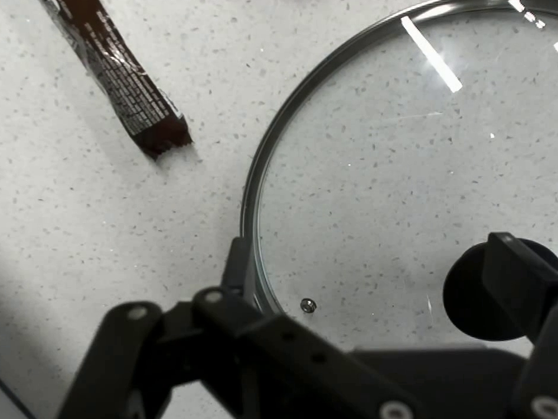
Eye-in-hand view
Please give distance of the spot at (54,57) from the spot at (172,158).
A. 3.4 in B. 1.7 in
A
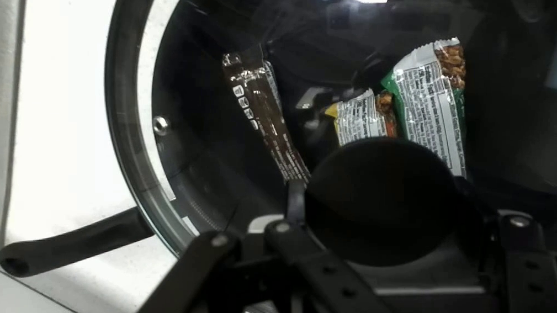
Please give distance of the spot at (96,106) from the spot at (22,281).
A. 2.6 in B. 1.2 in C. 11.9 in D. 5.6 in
C
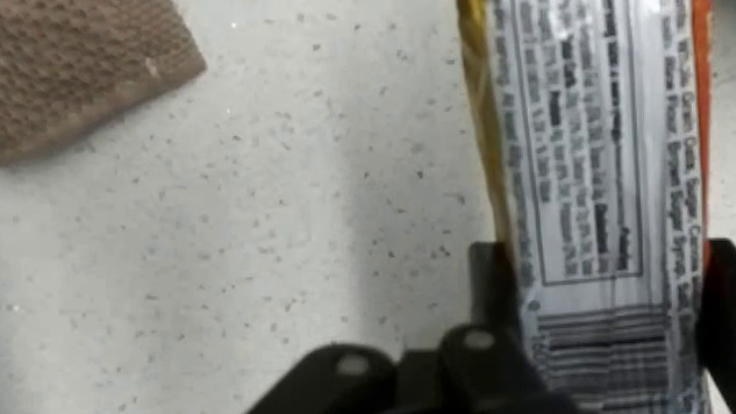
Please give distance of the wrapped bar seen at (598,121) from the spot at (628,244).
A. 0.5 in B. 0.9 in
B
